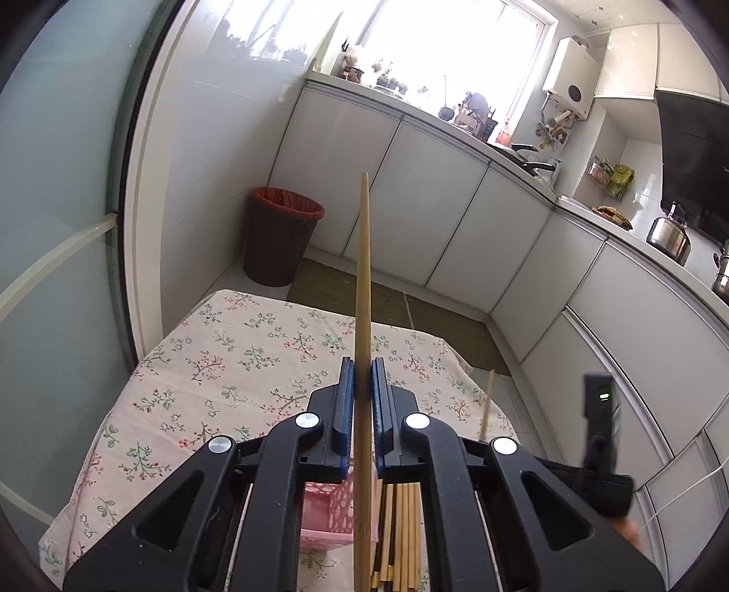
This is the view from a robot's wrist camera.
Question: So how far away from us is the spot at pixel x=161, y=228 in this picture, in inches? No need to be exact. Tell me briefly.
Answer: About 10 in from the camera.

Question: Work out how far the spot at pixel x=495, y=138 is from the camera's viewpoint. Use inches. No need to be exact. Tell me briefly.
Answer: That's 55 in.

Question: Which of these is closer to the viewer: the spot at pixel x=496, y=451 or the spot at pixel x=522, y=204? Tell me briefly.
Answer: Going with the spot at pixel x=496, y=451.

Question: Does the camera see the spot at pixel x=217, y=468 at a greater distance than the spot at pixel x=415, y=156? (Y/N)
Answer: N

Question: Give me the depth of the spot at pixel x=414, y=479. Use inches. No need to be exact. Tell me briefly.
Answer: The depth is 3 in.

